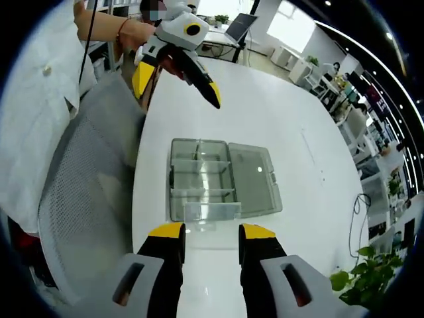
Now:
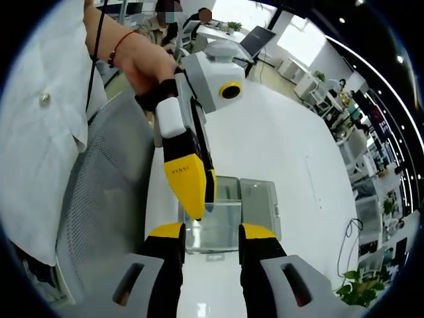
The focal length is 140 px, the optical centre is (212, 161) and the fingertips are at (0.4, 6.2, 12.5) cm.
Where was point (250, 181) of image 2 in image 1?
[241, 145]
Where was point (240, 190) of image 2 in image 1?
[230, 154]
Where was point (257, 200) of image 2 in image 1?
[250, 166]
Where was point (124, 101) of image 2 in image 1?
[113, 81]
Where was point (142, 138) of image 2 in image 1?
[131, 115]
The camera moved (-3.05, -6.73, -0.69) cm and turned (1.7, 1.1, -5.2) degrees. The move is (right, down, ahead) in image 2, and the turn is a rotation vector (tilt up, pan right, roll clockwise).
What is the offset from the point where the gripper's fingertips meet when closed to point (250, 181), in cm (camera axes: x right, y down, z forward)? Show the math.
Same point in image 1: (241, 145)
Lens distortion: small
With the camera's turn undone = (241, 145) rotated by (-1.7, -1.1, 5.2) degrees = (239, 152)
Disparity in y = 152 − 181 = -29 px
Pixels from centre = 152 − 161 = -9 px
Depth = (focal length × move down − pixels from centre × move ahead) / disparity = (140 × (-6.73) − (-9) × (-0.69)) / (-29) = (-942.2 − 6.21) / (-29) = -948.41 / (-29) = 32.7 cm
Right of the camera ≈ 9.2 cm
Down from the camera ≈ 4.6 cm
From the fingertips = (right, down, depth) − fingertips = (9.2, 4.6, 32.7) − (0.4, 6.2, 12.5) = (8.8, -1.6, 20.2) cm
Between the fingers? no
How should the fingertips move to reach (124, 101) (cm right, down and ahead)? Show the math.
Same point in image 1: (113, 81)
Lens distortion: too large to triangulate
Depth ≈ 21.8 cm
Right of the camera ≈ -17.3 cm
Down from the camera ≈ -11.9 cm
From the fingertips = (right, down, depth) − fingertips = (-17.3, -11.9, 21.8) − (0.4, 6.2, 12.5) = (-17.7, -18.1, 9.3) cm
Between the fingers? no
